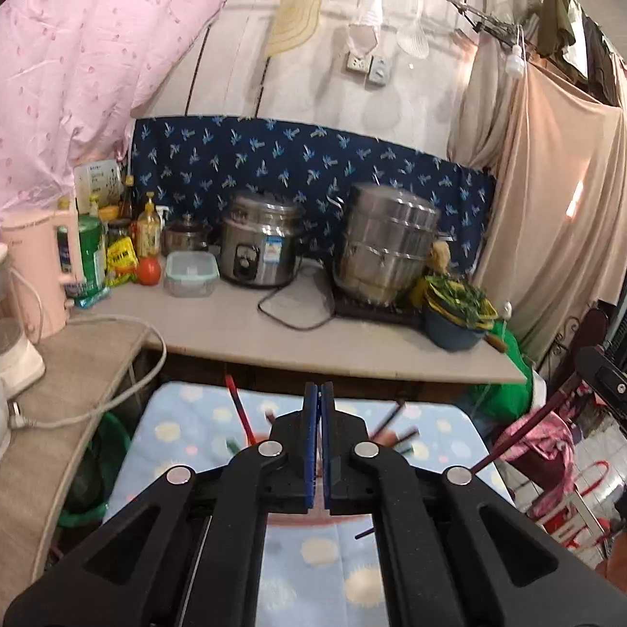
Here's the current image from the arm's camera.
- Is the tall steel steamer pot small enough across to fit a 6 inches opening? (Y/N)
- N
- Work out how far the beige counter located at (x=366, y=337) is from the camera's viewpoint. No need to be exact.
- roughly 30 inches
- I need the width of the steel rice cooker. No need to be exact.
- roughly 8 inches
